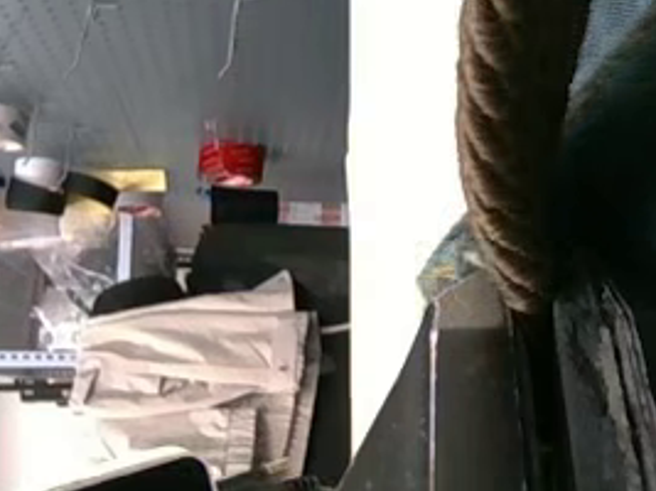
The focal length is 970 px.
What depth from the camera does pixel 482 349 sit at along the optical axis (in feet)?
0.244

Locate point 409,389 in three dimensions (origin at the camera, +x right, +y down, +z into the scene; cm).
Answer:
(0.6, 1.1, 7.3)

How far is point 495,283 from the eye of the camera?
8.2 cm

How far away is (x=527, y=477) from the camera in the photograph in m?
0.064

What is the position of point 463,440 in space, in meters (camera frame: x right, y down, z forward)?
(0.009, 0.014, 0.067)

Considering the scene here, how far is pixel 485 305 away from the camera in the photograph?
0.261ft

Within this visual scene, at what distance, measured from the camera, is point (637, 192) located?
9.3cm

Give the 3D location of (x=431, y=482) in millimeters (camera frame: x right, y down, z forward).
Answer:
(7, 16, 65)

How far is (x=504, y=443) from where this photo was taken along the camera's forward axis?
66mm

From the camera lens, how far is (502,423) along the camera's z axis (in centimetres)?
6.8

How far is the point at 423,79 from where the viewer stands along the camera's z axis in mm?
425

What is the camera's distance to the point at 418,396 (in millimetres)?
72
